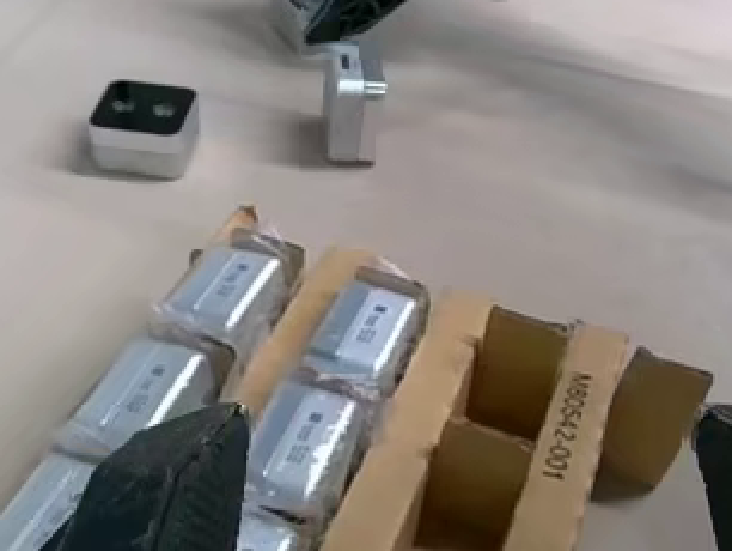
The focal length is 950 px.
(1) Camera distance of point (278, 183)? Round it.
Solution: 41 cm
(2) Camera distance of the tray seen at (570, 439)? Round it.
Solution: 26 cm
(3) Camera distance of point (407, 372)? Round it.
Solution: 28 cm
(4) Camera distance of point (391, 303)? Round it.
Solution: 28 cm
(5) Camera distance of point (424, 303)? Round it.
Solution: 29 cm
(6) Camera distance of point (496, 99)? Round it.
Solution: 47 cm
